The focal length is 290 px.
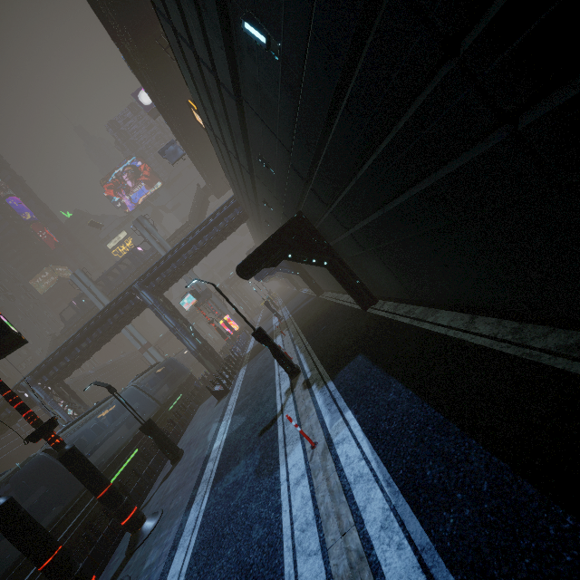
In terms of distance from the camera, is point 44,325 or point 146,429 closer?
point 146,429

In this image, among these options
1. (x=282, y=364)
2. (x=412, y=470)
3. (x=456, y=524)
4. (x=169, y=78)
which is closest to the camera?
(x=456, y=524)

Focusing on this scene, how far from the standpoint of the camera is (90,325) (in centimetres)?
2833

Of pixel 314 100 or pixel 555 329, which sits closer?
pixel 555 329

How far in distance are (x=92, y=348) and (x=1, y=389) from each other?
838 inches

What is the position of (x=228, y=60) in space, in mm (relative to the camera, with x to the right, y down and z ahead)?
(-1512, -5678, 7168)

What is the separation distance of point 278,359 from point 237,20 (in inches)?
398

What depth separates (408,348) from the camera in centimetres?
731

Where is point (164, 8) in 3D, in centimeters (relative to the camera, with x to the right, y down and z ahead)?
(-348, -781, 805)

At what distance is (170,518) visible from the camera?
932 cm

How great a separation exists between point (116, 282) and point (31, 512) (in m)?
45.8

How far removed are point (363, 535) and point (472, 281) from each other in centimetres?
483

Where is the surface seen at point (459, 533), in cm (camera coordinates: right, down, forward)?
(192, 275, 328)

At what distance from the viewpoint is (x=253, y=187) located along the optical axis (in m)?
16.7

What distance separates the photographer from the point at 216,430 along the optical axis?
45.3 feet

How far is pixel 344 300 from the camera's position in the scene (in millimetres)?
16516

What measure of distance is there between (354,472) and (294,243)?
8355 millimetres

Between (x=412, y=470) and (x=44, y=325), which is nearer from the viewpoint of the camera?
(x=412, y=470)

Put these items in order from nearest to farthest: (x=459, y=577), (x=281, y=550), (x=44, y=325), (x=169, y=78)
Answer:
(x=459, y=577) < (x=281, y=550) < (x=169, y=78) < (x=44, y=325)

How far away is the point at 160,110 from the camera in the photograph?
29344mm

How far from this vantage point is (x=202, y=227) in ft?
91.2

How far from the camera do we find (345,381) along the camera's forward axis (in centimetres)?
833

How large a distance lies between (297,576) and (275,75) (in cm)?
915
